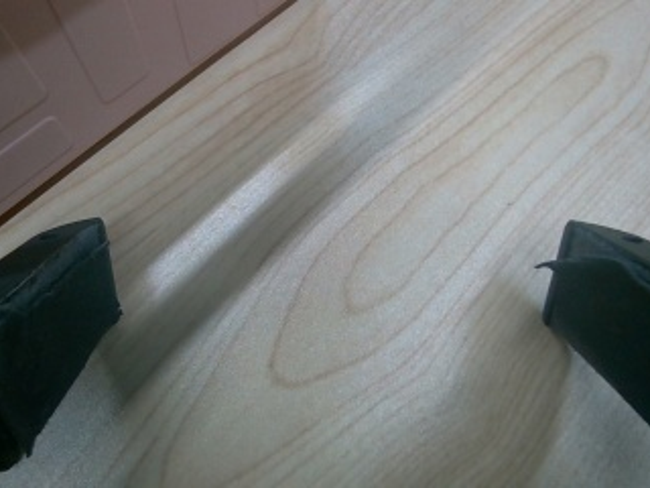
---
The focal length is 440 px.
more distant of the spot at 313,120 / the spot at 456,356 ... the spot at 313,120
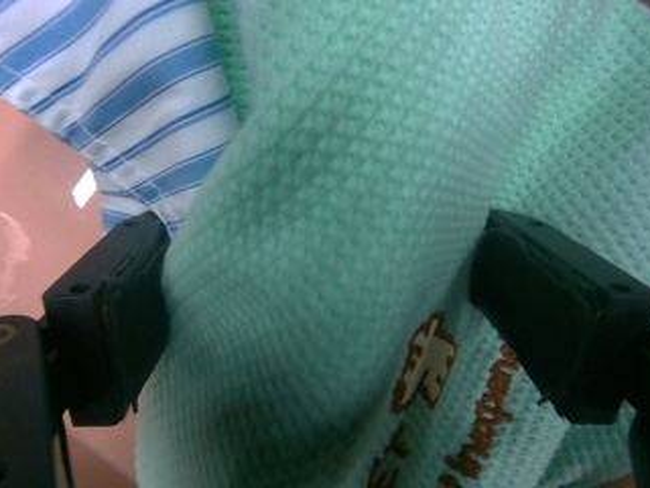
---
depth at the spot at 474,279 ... 0.10 meters
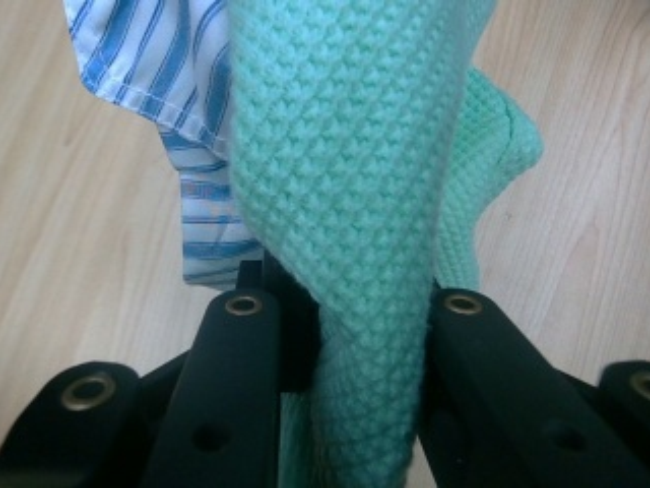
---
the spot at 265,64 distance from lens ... 0.07 meters
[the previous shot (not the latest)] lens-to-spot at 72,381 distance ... 0.07 meters
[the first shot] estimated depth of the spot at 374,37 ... 0.13 meters
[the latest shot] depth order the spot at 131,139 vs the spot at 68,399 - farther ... the spot at 131,139
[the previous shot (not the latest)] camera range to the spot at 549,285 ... 0.08 meters
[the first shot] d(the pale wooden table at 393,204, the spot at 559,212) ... 0.04 meters
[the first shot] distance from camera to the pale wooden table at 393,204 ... 0.11 meters
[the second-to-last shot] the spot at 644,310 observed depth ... 0.07 meters
